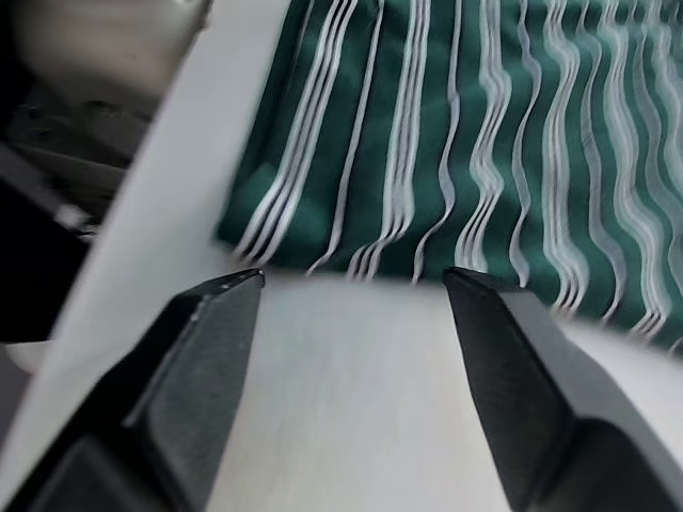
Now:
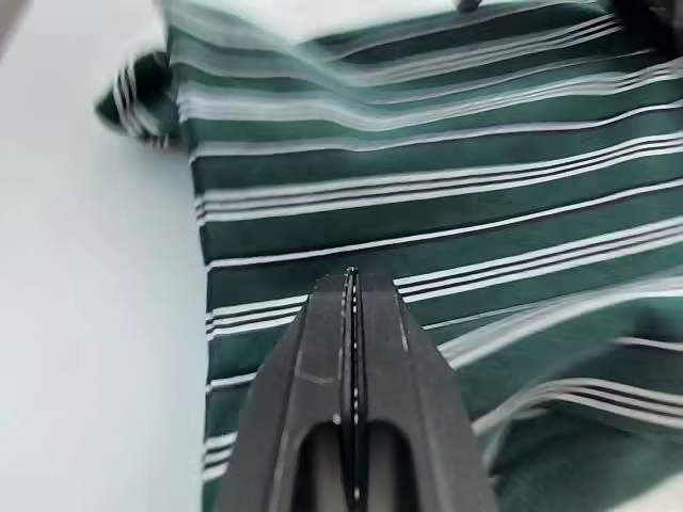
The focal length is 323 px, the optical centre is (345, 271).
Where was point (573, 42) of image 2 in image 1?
out of view
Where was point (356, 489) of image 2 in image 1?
moved
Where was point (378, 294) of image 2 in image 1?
moved
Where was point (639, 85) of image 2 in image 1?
out of view
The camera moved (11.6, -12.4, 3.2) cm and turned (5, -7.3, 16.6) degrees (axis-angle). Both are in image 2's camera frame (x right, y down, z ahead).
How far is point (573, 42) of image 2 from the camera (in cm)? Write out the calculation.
Match in image 1: out of view, so can't triangulate
Estimated depth ≈ 19.9 cm
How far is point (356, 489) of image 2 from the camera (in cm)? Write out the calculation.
Match in image 1: it moved, so can't triangulate
Estimated depth ≈ 5.5 cm
